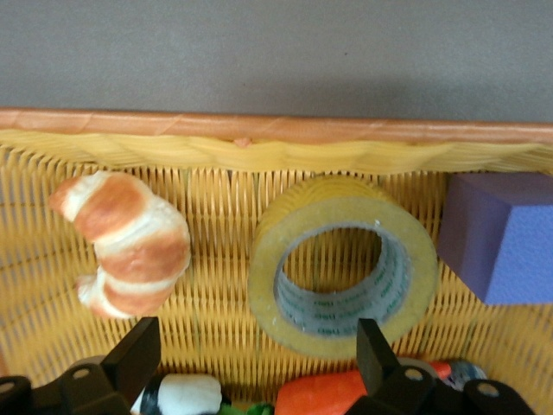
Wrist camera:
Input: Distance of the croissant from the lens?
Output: 185 mm
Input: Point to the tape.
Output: (346,196)
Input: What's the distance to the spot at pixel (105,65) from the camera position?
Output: 205 mm
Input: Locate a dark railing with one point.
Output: not in this picture
